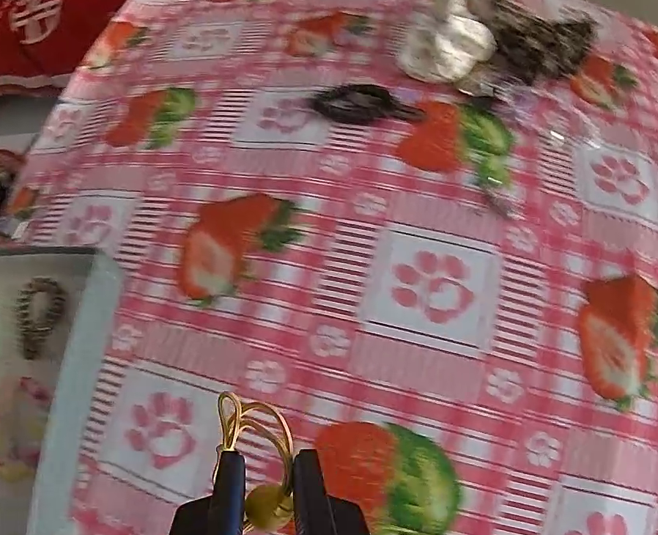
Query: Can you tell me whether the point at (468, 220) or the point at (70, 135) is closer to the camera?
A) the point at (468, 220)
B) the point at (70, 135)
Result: A
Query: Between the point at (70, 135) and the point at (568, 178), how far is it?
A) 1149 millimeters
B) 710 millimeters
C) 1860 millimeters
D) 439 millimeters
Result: D
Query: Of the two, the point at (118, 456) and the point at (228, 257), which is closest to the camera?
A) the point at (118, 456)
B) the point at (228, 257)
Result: A
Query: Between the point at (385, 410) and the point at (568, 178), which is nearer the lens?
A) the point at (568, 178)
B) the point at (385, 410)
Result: B
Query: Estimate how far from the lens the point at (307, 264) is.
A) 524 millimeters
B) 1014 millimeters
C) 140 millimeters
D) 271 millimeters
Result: D
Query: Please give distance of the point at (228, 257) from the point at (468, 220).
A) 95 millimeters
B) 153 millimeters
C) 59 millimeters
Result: B
